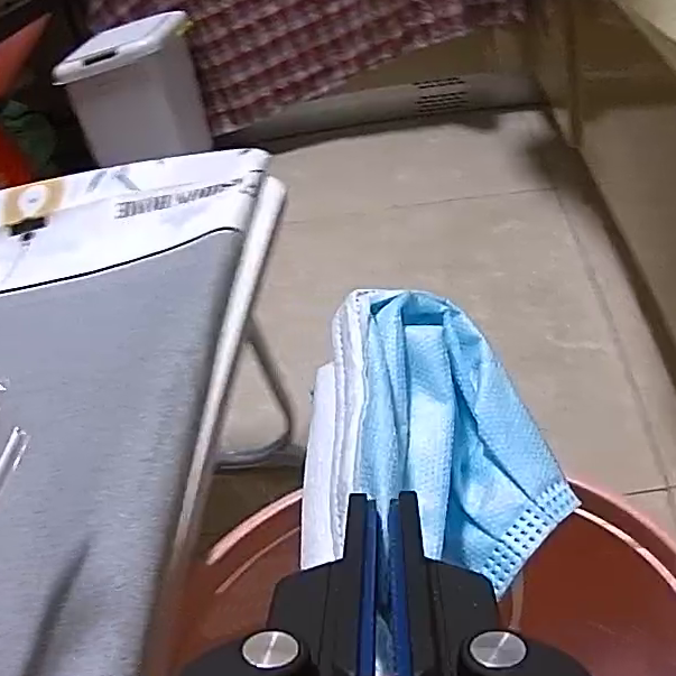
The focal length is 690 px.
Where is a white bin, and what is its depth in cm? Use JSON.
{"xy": [133, 88], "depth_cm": 100.5}
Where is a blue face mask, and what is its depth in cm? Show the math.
Pixel: (445, 426)
Endpoints: (366, 356), (542, 540)
Apparent span = √((542 - 366)² + (540 - 356)²) = 255 px
Real span ≈ 5.7 cm
Depth = focal length · real span / apparent span = 690 · 5.7 / 255 = 15.4 cm
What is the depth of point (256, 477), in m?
0.717
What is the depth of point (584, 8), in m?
0.712
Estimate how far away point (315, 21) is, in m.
1.136
